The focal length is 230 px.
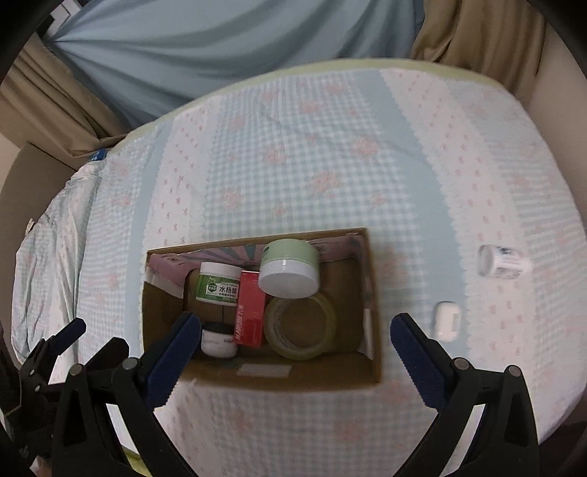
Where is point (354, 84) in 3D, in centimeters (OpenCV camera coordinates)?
(13.0, -36.6, 39.1)

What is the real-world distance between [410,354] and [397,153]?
35.0cm

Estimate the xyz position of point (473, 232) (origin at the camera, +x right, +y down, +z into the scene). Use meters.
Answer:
(0.278, -0.025, 0.272)

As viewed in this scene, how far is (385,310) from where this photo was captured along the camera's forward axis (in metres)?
0.280

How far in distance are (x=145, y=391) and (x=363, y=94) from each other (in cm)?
53.3

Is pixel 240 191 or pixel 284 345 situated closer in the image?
pixel 284 345

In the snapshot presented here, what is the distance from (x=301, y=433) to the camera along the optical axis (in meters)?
0.249

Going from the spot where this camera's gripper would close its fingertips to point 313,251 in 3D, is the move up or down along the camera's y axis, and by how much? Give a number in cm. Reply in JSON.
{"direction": "up", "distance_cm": 3.4}

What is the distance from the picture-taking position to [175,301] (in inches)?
12.78

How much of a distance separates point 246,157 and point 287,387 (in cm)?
37.9

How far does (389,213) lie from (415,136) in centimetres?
17.3

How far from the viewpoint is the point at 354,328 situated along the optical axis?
277 mm

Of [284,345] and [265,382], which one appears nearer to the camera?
[265,382]

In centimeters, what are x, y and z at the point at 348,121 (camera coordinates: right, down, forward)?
(10.0, -24.1, 36.9)

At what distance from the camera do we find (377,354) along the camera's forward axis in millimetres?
185

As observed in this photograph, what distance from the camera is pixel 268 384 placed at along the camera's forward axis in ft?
0.638

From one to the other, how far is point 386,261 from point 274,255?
0.161m

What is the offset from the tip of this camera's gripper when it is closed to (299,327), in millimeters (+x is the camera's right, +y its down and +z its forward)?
(5, 69, 160)

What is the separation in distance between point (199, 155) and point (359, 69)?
0.432 meters

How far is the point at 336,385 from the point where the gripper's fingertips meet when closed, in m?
0.111

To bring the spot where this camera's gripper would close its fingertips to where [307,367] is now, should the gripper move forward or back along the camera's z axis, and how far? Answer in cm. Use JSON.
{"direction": "forward", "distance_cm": 10.7}

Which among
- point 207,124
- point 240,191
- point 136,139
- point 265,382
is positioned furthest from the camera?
point 136,139

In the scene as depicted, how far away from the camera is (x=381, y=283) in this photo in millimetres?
292

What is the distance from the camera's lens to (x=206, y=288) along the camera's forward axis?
283mm

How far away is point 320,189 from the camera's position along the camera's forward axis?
1.136 feet

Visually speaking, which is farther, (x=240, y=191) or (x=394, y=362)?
(x=240, y=191)

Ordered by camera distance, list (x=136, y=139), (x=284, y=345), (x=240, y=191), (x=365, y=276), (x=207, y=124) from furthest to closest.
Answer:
(x=136, y=139)
(x=207, y=124)
(x=240, y=191)
(x=284, y=345)
(x=365, y=276)
